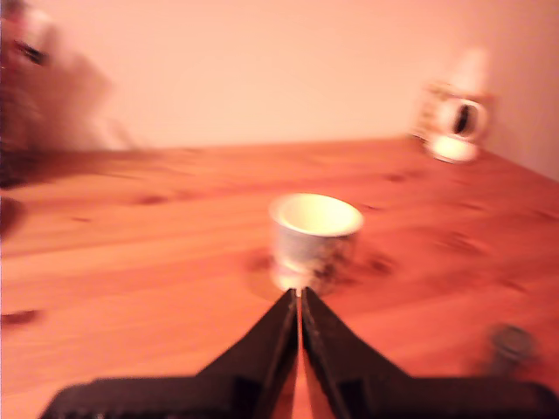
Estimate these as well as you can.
> closest to cam between the point at (155, 84) and the point at (33, 313)?
A) the point at (155, 84)
B) the point at (33, 313)
B)
> For this image, determine the depth of the point at (391, 142).
A) 78.8 cm
B) 39.7 cm
A)
> What's the range from the camera to the point at (479, 278)?
A) 43.1 cm
B) 20.4 cm
A)
> Estimate how far from the lens the point at (341, 30) is.
A) 122.3 cm
B) 226.4 cm
C) 66.1 cm
C)
> How far are the point at (155, 84) and the point at (33, 313) from each other?
A) 23.7 cm
B) 39.6 cm
B)
